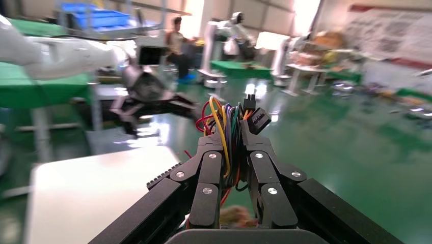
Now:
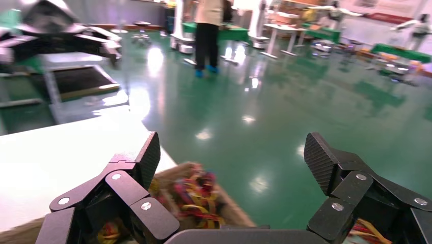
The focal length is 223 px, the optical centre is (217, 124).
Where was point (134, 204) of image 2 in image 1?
on the gripper
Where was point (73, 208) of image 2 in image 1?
on the gripper
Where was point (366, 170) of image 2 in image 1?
on the gripper
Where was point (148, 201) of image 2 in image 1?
on the gripper
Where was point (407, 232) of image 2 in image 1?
on the gripper
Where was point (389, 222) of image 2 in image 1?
on the gripper
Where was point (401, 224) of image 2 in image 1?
on the gripper
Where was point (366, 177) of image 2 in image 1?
on the gripper
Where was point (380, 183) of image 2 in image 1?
on the gripper
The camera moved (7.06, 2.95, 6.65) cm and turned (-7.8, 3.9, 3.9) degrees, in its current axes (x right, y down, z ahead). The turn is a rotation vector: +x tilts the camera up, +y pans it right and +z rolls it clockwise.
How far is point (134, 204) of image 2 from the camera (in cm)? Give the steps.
Same point in image 1: it moves with the camera, so can't triangulate
Depth by eye ~ 7.9 cm
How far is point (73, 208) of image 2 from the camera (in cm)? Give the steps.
Same point in image 1: it moves with the camera, so can't triangulate
Depth by eye ~ 7.8 cm
